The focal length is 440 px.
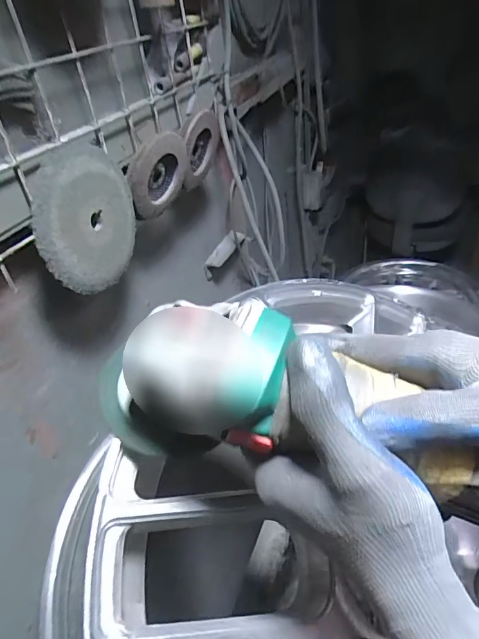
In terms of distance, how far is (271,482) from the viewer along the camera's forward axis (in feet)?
0.748

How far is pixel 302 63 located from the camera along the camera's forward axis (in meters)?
1.048

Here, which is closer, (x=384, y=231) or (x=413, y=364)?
(x=413, y=364)

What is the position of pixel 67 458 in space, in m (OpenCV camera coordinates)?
(-0.195, 0.158, 0.499)

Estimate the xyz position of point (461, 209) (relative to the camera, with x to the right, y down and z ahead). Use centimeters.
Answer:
(93.0, -45.7, 183.7)

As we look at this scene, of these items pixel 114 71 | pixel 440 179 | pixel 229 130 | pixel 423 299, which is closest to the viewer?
pixel 114 71

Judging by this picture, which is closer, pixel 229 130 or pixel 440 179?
pixel 229 130

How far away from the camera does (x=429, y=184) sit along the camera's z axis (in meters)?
1.777

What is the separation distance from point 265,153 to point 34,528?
0.986 meters

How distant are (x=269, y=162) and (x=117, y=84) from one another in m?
0.763

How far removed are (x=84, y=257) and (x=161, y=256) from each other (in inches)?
10.09

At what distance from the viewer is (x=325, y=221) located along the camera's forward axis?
1615mm

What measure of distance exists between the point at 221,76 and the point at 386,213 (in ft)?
4.581

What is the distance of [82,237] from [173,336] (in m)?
0.204

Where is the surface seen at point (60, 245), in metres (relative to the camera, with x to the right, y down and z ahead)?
(-0.151, -0.061, 0.388)

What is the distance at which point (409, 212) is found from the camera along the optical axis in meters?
1.870

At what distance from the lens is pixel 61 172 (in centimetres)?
37.9

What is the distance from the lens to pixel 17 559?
45.8 centimetres

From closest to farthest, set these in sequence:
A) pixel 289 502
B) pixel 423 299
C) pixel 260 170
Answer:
pixel 289 502
pixel 260 170
pixel 423 299

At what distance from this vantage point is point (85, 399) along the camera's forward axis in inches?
21.12

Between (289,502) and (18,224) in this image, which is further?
(18,224)

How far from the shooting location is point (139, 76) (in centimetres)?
50.7

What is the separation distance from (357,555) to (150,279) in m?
0.521
